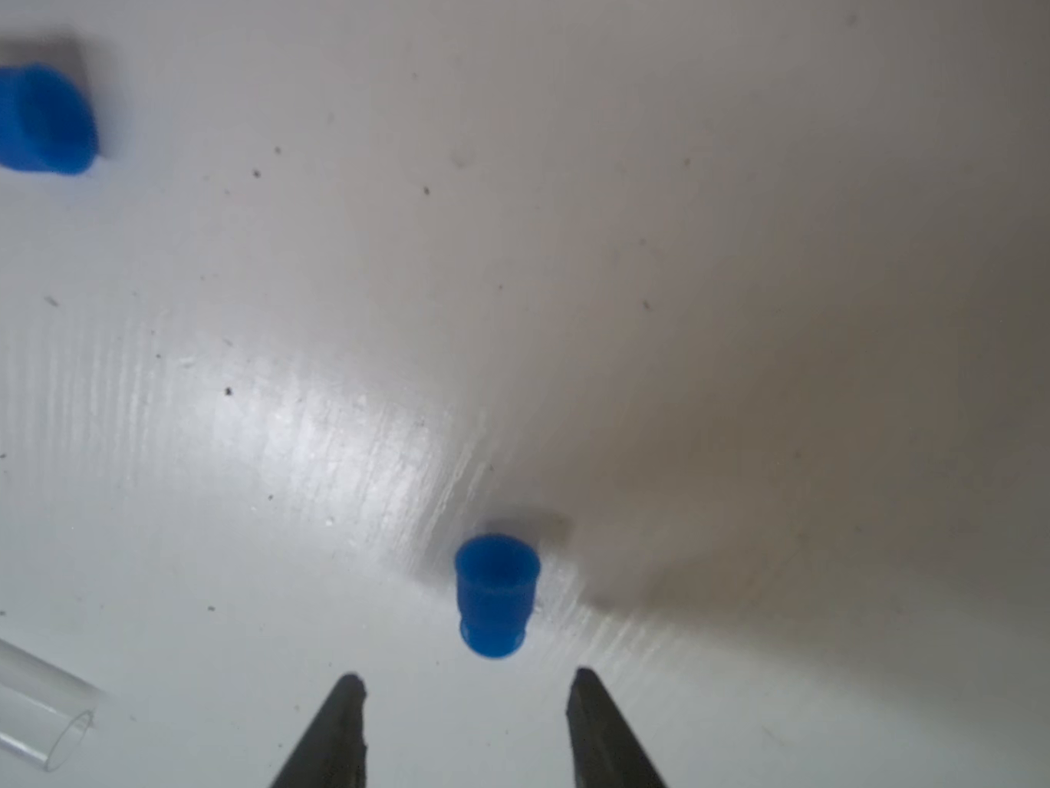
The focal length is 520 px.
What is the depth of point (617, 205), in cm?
8.8
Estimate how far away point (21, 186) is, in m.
0.10
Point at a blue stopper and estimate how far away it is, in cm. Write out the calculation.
Pixel: (496, 563)
Edge pixels: (457, 588), (533, 603)
Apparent size = √((533 − 457)² + (603 − 588)²) = 77 px
Actual size ≈ 1.6 cm
Depth = focal length × actual size / apparent size = 520 × 1.6 / 77 = 10.8 cm
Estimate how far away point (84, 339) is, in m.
0.11
